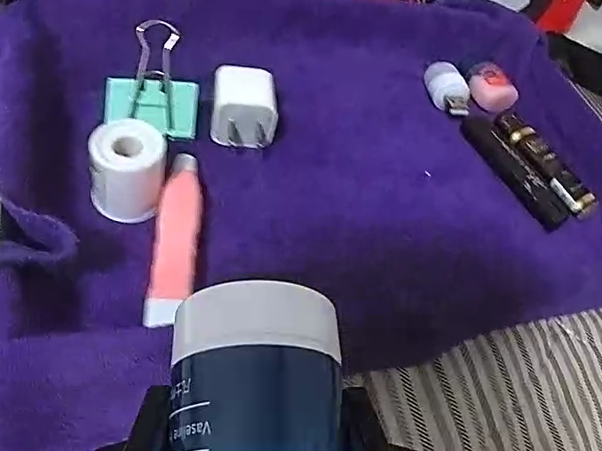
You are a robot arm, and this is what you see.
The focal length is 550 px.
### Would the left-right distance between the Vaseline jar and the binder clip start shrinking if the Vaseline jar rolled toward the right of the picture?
No

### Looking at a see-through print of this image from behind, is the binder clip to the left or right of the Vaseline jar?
Right

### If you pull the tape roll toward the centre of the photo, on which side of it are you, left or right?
Right

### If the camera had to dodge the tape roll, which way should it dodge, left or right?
Right

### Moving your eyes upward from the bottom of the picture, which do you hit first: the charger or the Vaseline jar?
The Vaseline jar

